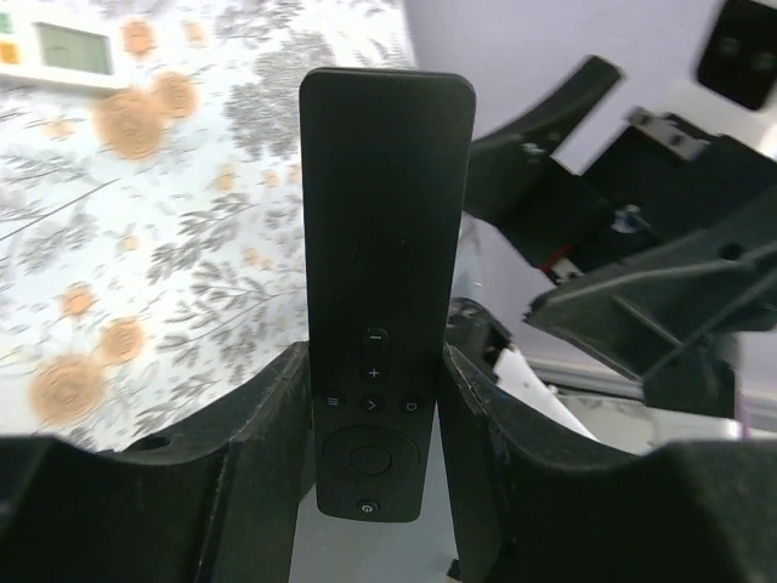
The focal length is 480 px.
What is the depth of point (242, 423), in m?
0.083
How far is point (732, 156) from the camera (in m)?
0.203
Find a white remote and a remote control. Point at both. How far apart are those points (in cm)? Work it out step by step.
White remote: at (56, 55), depth ≈ 25.2 cm
Remote control: at (384, 244), depth ≈ 11.7 cm
Offset in the image plane ≈ 21.0 cm
Depth offset = 25.2 - 11.7 = 13.5 cm
Distance = sqrt(offset in the image plane^2 + depth offset^2) = sqrt(21.0^2 + 13.5^2) = 25.0 cm
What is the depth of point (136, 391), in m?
0.321
